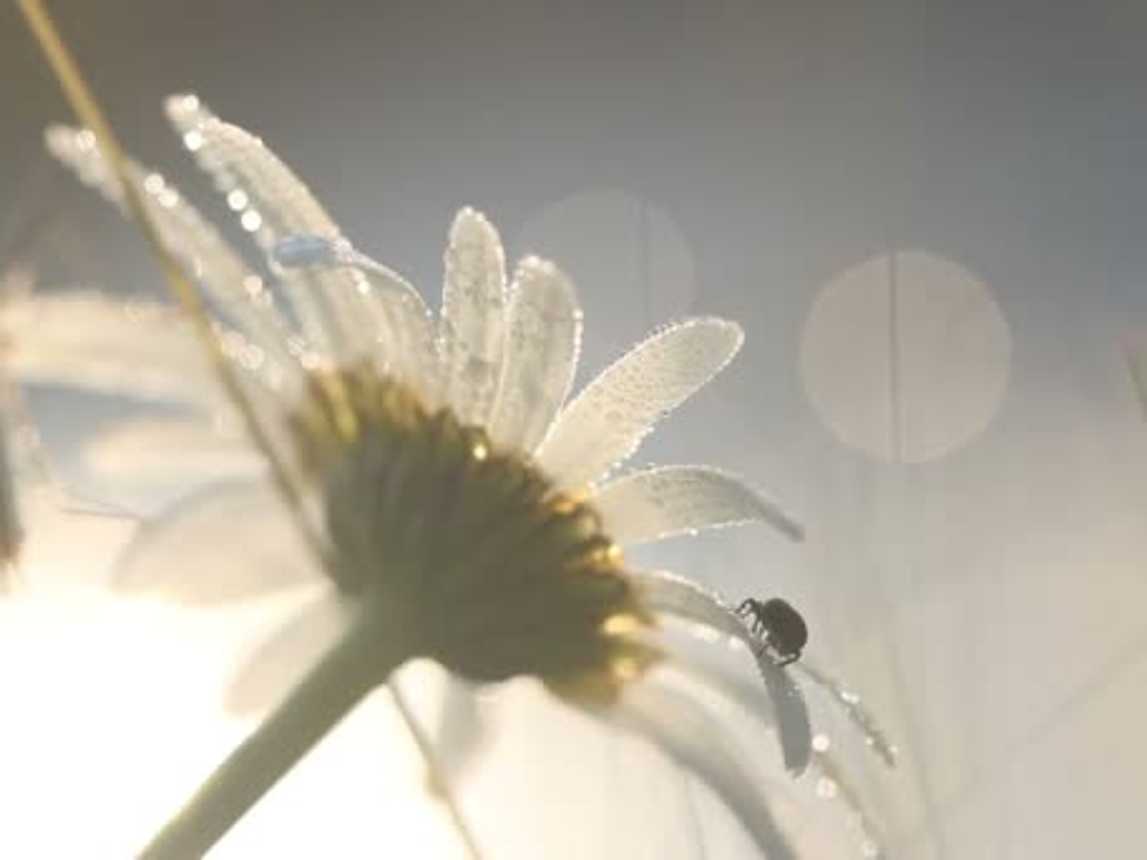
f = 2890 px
Question: Now find how far pixel [66, 328] is from the dew-covered petal at [277, 220].
A. 0.4 inches
B. 0.8 inches
Answer: A

Question: Depth estimate for the dew-covered petal at [277, 220], please.
A. 1.8 inches
B. 3.9 inches
C. 8.6 inches
Answer: B

Question: What's the straight distance from the shadowed lower petal at [730, 624] over to pixel [76, 325]?
A. 0.5 inches
B. 1.0 inches
C. 0.3 inches
Answer: B

Question: For this image, determine the depth of the shadowed lower petal at [730, 624].
A. 1.3 inches
B. 0.7 inches
C. 4.1 inches
D. 2.3 inches
Answer: C

Question: Camera-to-pixel [66, 328] range?
A. 3.7 inches
B. 1.8 inches
Answer: A

Question: What's the z-distance of pixel [625, 592] from the camera?
A. 6.3 inches
B. 4.1 inches
C. 9.4 inches
Answer: B

